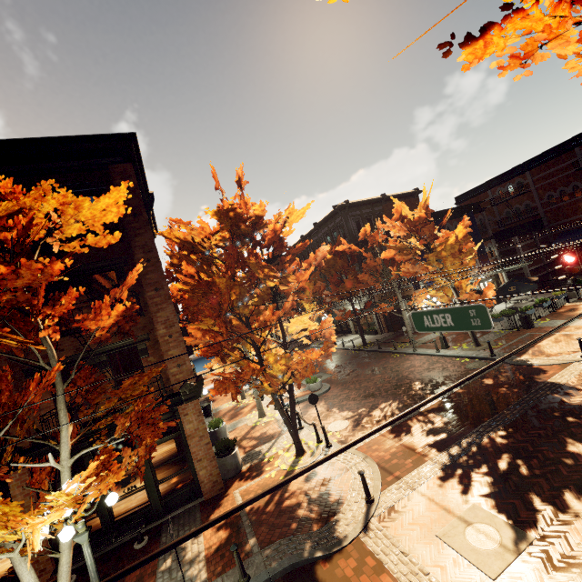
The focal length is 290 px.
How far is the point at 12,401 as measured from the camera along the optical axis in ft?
22.1

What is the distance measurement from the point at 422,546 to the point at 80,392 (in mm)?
9387

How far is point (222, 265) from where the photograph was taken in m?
13.4

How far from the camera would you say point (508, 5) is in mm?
2883

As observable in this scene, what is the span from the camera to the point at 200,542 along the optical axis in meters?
8.49

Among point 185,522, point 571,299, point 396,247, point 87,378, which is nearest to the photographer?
point 87,378

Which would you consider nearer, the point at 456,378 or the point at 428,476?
the point at 428,476

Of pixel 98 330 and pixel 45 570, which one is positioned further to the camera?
pixel 45 570

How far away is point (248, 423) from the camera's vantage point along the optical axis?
55.1 feet

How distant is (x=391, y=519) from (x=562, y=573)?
3.28 m

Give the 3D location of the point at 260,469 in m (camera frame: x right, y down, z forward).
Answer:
(-1.20, 7.04, 11.47)

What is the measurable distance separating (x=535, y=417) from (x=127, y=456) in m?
12.2

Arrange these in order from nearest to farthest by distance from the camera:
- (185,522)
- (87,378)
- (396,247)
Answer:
(87,378) < (185,522) < (396,247)

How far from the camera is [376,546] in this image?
6.79 meters

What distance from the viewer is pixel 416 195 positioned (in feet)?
114

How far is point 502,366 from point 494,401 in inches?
147

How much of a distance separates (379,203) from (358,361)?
18.6m

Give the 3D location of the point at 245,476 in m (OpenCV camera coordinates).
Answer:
(-1.79, 7.22, 11.35)

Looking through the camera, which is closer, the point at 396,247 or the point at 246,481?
the point at 246,481

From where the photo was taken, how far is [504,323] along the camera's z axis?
19031 mm

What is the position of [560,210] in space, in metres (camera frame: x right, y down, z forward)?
(26.05, -7.77, 28.11)

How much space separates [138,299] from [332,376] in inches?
595

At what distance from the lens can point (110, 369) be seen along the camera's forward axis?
34.1 ft
